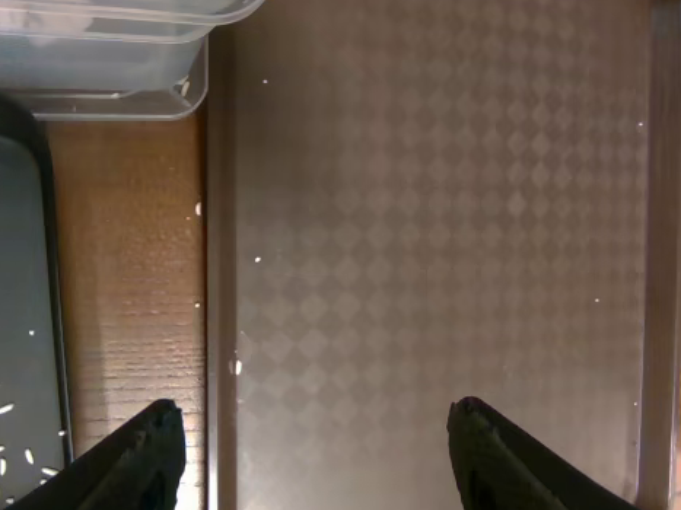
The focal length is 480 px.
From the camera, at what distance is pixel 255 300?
21.9 cm

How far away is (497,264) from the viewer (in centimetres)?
27.4

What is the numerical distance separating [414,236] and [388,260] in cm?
2.0

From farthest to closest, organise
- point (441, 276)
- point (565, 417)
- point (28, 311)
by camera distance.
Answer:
point (565, 417), point (441, 276), point (28, 311)

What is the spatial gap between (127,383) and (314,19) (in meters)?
0.19

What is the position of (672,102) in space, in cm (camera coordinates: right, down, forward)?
(21.6, -9.9, 31.9)

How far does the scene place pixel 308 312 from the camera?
0.752ft

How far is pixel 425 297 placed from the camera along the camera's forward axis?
10.07 inches

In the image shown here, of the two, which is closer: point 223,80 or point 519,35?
point 223,80

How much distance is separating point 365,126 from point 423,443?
171 mm

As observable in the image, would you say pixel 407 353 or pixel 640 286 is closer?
pixel 407 353

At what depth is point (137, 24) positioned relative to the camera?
4.59 inches

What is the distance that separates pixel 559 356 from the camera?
0.30m

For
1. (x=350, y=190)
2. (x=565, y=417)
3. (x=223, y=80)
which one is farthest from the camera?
(x=565, y=417)

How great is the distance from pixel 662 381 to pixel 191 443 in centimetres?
30.2

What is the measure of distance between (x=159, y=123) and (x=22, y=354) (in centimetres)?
11.0

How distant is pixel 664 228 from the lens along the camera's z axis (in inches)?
12.70

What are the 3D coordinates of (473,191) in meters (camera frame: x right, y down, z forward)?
(0.073, -0.035, 0.266)

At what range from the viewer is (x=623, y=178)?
313mm

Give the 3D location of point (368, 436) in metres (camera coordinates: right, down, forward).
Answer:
(0.014, 0.094, 0.245)

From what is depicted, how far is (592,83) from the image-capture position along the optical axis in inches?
11.77

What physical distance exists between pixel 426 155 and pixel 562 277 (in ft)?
0.39

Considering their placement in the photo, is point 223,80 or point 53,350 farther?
point 223,80
